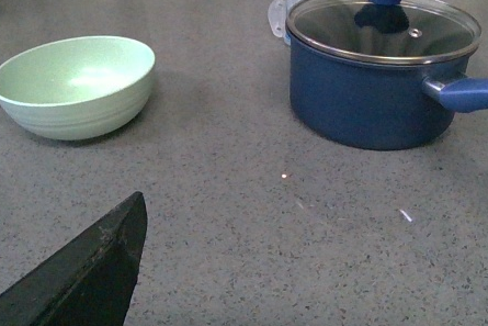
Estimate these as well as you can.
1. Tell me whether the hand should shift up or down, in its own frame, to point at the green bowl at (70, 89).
Down.
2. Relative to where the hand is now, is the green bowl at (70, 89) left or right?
left
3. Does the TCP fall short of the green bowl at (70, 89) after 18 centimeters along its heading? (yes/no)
Yes.
